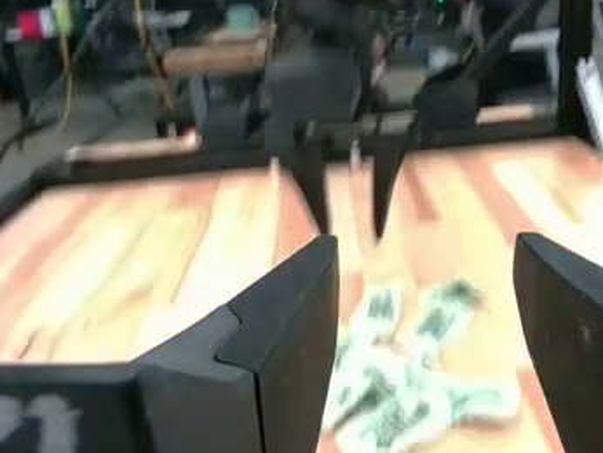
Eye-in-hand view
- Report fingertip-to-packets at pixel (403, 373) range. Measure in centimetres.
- 27.2 centimetres
